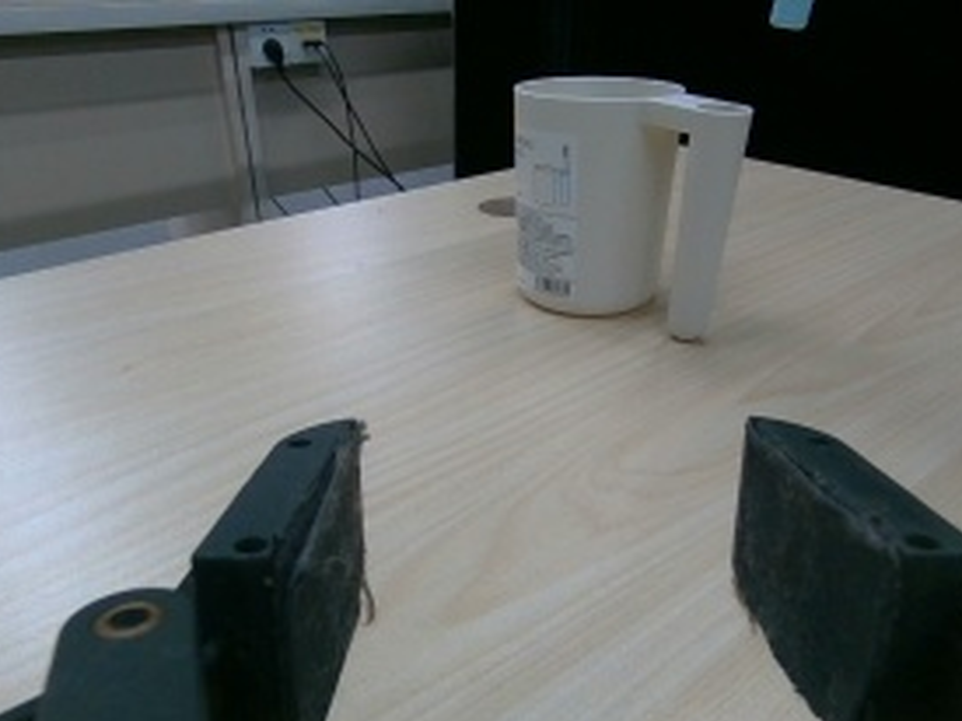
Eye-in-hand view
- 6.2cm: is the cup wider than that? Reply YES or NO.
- YES.
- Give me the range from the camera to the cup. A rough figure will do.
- 31cm.
